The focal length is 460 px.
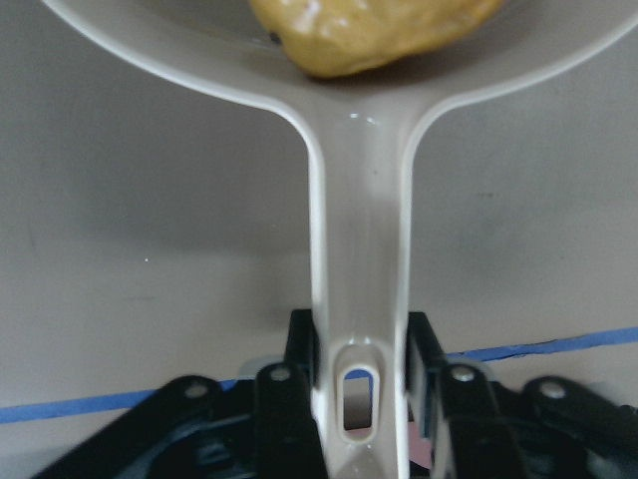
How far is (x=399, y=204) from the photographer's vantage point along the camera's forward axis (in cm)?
14.3

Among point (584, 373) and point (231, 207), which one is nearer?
point (231, 207)

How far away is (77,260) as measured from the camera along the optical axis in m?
0.20

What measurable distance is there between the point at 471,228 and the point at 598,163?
69 mm

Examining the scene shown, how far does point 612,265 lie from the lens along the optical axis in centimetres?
24.1

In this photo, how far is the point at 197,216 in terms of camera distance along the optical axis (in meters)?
0.20

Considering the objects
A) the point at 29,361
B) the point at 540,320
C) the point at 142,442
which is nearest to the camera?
the point at 142,442

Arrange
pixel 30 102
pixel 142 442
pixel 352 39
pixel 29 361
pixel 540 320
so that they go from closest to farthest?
pixel 142 442 < pixel 352 39 < pixel 30 102 < pixel 29 361 < pixel 540 320

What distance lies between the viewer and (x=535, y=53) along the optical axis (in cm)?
14.0

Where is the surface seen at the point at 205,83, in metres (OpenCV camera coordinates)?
(-0.034, -0.045, 0.133)

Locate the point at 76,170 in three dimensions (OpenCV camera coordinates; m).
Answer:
(-0.100, -0.028, 0.187)

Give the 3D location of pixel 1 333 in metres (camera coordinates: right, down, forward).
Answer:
(-0.143, 0.042, 0.204)

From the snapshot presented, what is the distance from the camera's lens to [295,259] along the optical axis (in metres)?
0.21

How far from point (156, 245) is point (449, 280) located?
0.14 metres

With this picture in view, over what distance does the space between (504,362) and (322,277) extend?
152mm

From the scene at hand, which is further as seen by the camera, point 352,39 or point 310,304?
point 310,304

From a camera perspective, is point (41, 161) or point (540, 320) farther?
point (540, 320)

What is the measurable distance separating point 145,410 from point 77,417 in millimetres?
161

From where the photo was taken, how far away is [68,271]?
7.87 inches

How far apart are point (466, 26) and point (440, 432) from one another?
4.40 inches

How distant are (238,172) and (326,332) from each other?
8.4 centimetres

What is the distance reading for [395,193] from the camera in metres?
0.14

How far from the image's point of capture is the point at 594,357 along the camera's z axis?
0.26 meters
